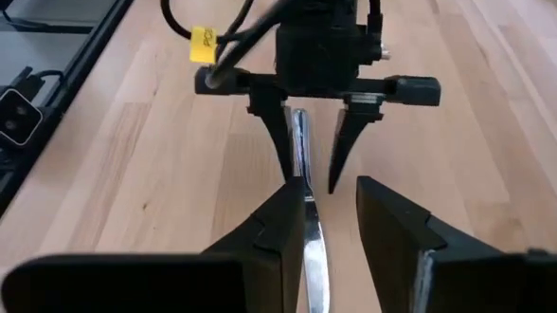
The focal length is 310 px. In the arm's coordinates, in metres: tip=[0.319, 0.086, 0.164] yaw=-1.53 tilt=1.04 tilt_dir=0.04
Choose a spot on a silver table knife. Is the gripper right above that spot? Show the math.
Silver table knife: pixel (314, 250)
Going straight down, the gripper lands at: (316, 298)
Gap right in the image: about -0.001 m
Gap up in the image: about 0.036 m
Image right, in the arm's axes = (cos(yaw), sin(yaw)) = (cos(-1.53), sin(-1.53)) = (0.041, -0.999)
Image up, in the arm's axes = (-sin(yaw), cos(yaw)) = (0.999, 0.041)
Move = gap right * image right + gap up * image up = -0.001 * (0.041, -0.999) + 0.036 * (0.999, 0.041) = (0.036, 0.002) m
Goal = tip + move = (0.319, 0.086) + (0.036, 0.002) = (0.355, 0.088) m
Length of the move = sqrt(0.036^2 + 0.002^2) = 0.036 m
Lined up (within 0.02 m)? 0.036 >= 0.02, so no
